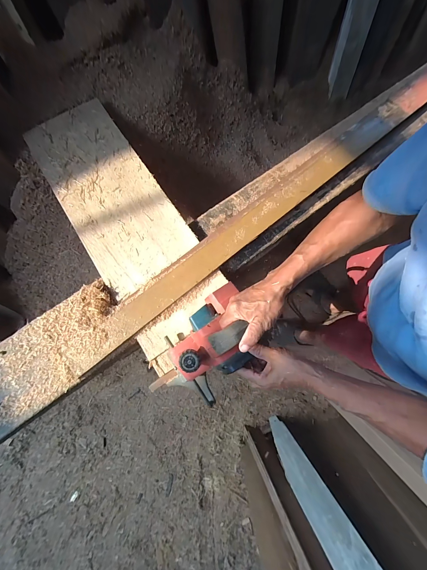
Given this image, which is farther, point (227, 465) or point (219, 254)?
point (227, 465)

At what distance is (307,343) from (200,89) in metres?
1.16

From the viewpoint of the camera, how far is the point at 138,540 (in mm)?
1114

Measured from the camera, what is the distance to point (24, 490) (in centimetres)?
116.5

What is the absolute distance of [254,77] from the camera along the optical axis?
0.99m

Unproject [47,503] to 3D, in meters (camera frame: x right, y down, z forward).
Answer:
(-0.761, 0.995, 1.150)

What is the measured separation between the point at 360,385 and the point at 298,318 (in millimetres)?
874

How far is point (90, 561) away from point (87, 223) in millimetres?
1458

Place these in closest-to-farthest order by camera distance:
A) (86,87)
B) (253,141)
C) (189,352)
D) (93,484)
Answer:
(189,352) < (86,87) < (253,141) < (93,484)

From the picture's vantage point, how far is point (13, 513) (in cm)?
114.8

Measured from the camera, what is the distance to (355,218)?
1.234 feet

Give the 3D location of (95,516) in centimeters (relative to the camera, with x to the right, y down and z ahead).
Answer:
(-52.9, 102.9, 112.9)

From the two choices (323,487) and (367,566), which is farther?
(323,487)

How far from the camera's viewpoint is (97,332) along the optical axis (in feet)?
1.78

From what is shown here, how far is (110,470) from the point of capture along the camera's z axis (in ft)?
3.86

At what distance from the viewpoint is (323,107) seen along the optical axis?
3.968ft

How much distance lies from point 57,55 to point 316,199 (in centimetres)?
84.4

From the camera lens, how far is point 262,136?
42.33 inches

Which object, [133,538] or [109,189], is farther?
[133,538]

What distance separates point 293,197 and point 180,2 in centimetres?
69.5

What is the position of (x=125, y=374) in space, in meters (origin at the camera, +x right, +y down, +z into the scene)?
(-0.438, 0.438, 1.219)

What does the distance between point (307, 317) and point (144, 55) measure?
1253 mm

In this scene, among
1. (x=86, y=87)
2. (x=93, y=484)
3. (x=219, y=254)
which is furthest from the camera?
(x=93, y=484)
